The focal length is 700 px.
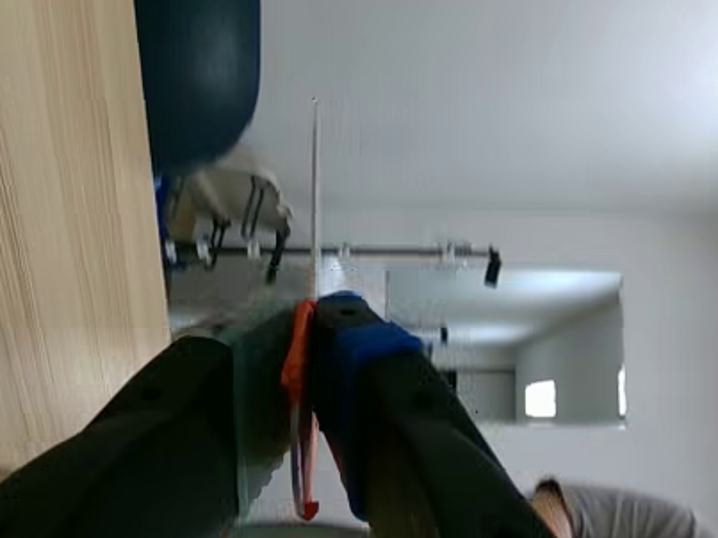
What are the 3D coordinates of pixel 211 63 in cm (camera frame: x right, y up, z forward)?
(-11.4, 15.8, 54.4)

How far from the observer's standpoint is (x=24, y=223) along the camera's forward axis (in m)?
0.349

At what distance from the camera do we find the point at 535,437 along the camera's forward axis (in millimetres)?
2531

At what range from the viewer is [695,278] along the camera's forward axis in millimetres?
2578

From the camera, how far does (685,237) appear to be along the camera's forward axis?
2.604m

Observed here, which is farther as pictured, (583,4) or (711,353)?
(711,353)

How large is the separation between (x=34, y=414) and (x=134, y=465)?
0.326m

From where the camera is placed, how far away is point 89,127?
42.2cm

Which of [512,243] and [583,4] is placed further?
[512,243]

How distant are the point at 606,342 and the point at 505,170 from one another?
0.868m

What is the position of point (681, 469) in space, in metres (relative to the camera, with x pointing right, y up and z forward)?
(1.171, -0.728, 2.464)

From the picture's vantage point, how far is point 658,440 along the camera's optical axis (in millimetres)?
2490

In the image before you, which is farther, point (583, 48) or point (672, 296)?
point (672, 296)

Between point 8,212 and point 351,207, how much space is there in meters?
2.370

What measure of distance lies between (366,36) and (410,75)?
19.5 centimetres

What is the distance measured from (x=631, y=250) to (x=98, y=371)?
2481 millimetres

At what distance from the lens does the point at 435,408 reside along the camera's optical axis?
9.0 centimetres

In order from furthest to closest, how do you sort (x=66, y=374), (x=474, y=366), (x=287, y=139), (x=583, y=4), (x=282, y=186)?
(x=474, y=366), (x=282, y=186), (x=287, y=139), (x=583, y=4), (x=66, y=374)

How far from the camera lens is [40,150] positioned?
0.362m

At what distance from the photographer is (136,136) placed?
19.75 inches

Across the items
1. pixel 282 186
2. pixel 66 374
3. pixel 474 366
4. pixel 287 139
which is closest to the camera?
pixel 66 374

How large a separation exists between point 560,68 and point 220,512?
68.60 inches

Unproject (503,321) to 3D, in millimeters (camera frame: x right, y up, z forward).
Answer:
(639, -234, 3073)
